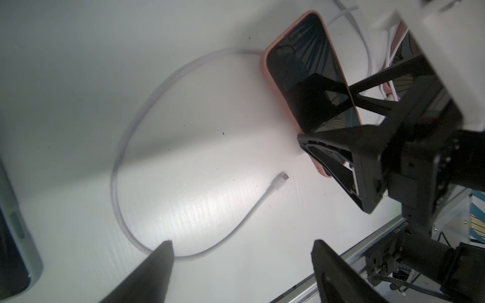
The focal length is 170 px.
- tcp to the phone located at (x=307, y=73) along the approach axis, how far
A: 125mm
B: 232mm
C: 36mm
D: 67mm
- A
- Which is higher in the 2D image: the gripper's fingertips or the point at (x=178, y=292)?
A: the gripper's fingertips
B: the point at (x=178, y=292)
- A
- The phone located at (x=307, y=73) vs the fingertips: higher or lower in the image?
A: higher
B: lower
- A
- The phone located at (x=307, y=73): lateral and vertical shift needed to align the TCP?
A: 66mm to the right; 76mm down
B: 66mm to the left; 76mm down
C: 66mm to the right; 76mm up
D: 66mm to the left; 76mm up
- C
